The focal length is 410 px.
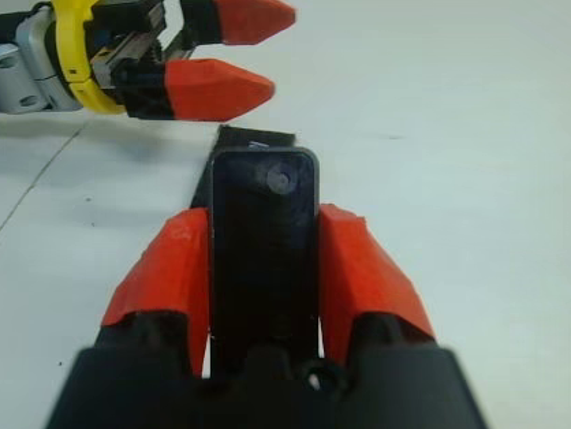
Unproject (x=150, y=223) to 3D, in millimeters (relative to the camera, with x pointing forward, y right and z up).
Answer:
(260, -87, -6)

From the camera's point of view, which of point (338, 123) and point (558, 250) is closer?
point (558, 250)

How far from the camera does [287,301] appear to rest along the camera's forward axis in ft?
0.355

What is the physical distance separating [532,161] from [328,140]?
0.455 feet

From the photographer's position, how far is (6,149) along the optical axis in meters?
0.299

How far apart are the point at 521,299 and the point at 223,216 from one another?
19.4 cm

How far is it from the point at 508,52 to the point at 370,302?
37.5 cm

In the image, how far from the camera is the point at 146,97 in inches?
8.27

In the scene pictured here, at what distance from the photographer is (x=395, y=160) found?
0.294 m

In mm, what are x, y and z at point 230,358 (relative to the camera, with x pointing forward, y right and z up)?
(107, -15, -39)

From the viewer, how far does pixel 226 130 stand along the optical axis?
0.891 feet

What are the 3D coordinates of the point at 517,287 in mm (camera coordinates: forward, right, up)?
(234, 130, -41)

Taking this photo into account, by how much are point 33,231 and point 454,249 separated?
263mm

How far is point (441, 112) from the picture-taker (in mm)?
326

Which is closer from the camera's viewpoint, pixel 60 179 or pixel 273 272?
pixel 273 272

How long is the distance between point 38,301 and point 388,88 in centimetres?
29.6

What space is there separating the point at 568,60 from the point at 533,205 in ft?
0.565

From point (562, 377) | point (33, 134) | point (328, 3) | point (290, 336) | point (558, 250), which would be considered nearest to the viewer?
point (290, 336)

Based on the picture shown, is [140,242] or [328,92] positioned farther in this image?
[328,92]

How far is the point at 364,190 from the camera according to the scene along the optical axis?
277 mm

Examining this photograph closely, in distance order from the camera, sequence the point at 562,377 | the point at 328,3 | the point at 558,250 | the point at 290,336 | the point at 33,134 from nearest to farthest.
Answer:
the point at 290,336 < the point at 562,377 < the point at 558,250 < the point at 33,134 < the point at 328,3

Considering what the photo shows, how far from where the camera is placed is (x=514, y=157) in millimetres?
296

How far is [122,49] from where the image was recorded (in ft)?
0.687
